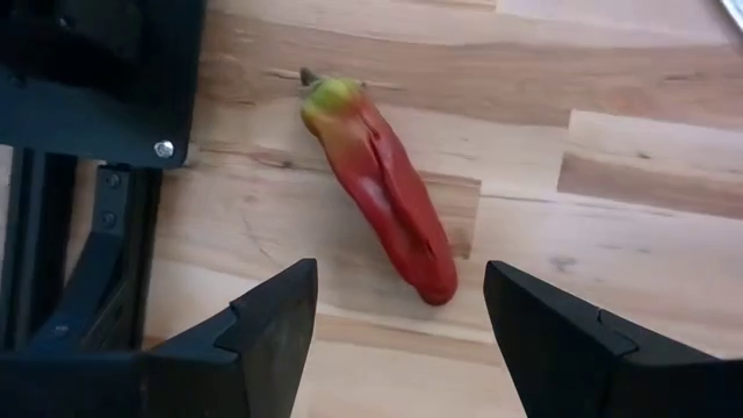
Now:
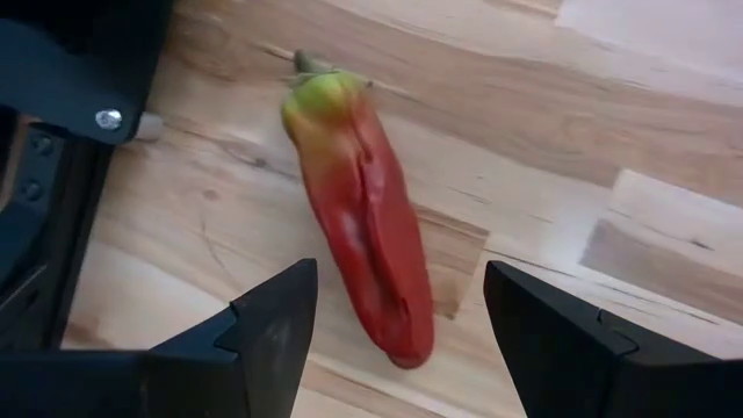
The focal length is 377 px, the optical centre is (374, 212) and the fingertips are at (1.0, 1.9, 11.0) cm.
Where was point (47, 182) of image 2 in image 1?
[119, 211]
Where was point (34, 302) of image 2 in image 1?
[119, 316]
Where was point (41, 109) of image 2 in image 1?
[105, 152]
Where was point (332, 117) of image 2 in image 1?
[343, 110]
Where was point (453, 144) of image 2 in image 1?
[437, 117]
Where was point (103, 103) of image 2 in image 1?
[156, 138]
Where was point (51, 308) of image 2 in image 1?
[131, 320]
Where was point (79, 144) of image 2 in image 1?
[137, 177]
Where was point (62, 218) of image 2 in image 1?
[132, 242]
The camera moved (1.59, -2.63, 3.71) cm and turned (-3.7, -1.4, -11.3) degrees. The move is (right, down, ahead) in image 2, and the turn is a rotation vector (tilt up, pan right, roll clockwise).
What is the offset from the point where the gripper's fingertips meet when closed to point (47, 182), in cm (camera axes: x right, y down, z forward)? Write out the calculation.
Same point in image 1: (119, 211)
Lens distortion: small
Without the rotation = (119, 211) rotated by (3.7, 1.4, 11.3) degrees = (138, 138)
Disparity in x = 138 − 47 = 91 px
Pixels from centre = 138 − 374 = -236 px
Depth = (focal length × move right − pixels from centre × move ahead) ÷ disparity = (377 × 1.59 − (-236) × 3.71) ÷ 91 = (599.43 − (-875.56)) ÷ 91 = 1474.99 ÷ 91 = 16.2 cm
Right of the camera ≈ -14.2 cm
Down from the camera ≈ -1.3 cm
Offset = (right, down, depth) − fingertips = (-14.2, -1.3, 16.2) − (1.0, 1.9, 11.0) = (-15.2, -3.2, 5.2) cm
Between the fingers? no
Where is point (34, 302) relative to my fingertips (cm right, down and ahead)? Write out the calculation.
Same point in image 1: (119, 316)
Lens distortion: small
Without the rotation = (119, 316) rotated by (3.7, 1.4, 11.3) degrees = (122, 240)
Disparity in x = 122 − 34 = 88 px
Pixels from centre = 122 − 374 = -252 px
Depth = (focal length × move right − pixels from centre × move ahead) ÷ disparity = (377 × 1.59 − (-252) × 3.71) ÷ 88 = (599.43 − (-934.92)) ÷ 88 = 1534.35 ÷ 88 = 17.4 cm
Right of the camera ≈ -15.9 cm
Down from the camera ≈ 4.2 cm
Offset = (right, down, depth) − fingertips = (-15.9, 4.2, 17.4) − (1.0, 1.9, 11.0) = (-16.9, 2.3, 6.4) cm
Between the fingers? no
